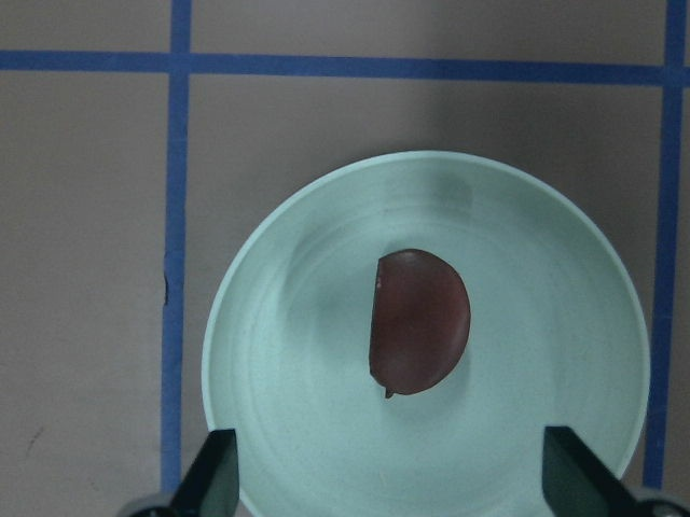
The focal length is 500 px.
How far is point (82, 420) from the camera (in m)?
0.250
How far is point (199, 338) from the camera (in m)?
0.248
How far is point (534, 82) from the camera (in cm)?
24.2
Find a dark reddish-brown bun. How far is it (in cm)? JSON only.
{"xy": [418, 321], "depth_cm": 20.6}
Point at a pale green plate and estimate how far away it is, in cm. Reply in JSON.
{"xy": [302, 324], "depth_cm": 24.3}
